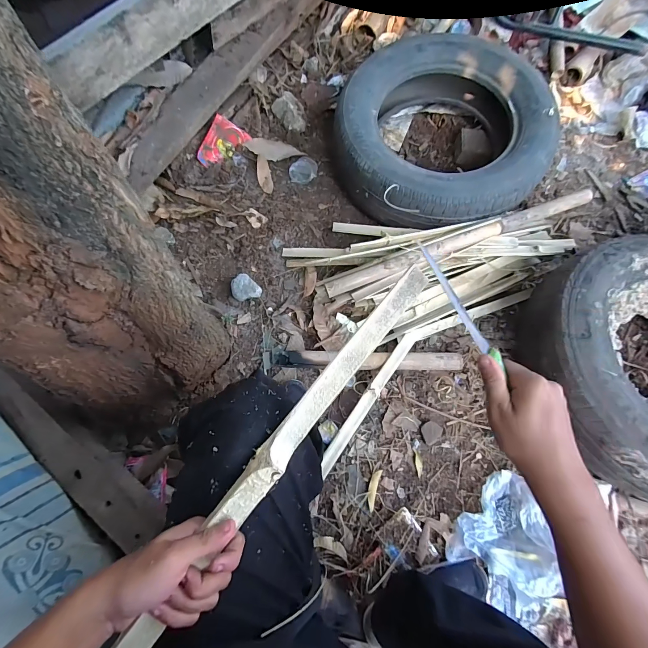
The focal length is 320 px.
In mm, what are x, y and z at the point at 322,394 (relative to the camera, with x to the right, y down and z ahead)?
(-2, 72, 320)

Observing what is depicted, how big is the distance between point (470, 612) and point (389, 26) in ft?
5.544

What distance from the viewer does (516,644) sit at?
16.24 inches

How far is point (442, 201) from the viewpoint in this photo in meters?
0.801

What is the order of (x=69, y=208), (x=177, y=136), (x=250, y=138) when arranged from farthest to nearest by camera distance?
(x=250, y=138) > (x=177, y=136) > (x=69, y=208)

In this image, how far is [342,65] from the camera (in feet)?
3.815

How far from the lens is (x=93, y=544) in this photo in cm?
52.7

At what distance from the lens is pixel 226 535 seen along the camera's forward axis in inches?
10.89

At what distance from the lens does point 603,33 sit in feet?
3.706

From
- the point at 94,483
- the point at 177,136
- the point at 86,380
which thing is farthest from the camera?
the point at 177,136

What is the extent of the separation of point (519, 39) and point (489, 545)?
173.2 centimetres

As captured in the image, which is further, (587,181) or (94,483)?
(587,181)

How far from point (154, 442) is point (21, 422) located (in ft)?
0.779

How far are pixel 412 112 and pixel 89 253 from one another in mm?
1130

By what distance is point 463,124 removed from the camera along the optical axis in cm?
110.4

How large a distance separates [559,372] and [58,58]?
1.211m

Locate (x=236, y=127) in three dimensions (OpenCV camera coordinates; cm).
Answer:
(-27.6, -61.8, 99.0)

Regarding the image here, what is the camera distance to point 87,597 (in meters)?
0.246

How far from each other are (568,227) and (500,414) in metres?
0.970

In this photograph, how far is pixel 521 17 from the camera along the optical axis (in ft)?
3.700

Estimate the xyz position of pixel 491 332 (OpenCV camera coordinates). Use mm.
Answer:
(451, 23, 846)

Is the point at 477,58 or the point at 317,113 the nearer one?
the point at 477,58

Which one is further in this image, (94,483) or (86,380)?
(94,483)
